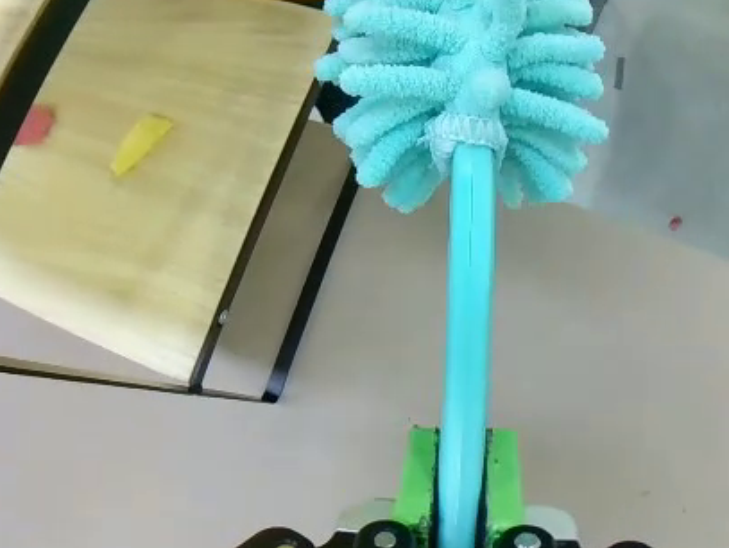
depth of pixel (219, 496)
0.45 meters

Say the depth of pixel (24, 393).
0.50 meters

Is pixel (24, 414) nearer than 0.9 meters to the camera or not?
yes

Distance of pixel (590, 409) from camera < 0.74 meters?
yes

